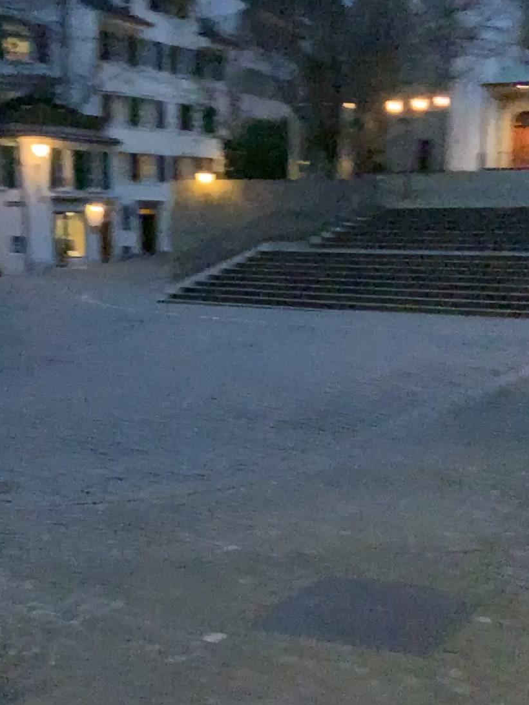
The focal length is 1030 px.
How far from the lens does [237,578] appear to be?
4.88 m

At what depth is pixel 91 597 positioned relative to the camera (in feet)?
15.3

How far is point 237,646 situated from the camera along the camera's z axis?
402cm

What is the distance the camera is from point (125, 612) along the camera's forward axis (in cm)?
446

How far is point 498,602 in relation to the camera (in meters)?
4.42

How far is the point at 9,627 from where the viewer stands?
4.30 meters
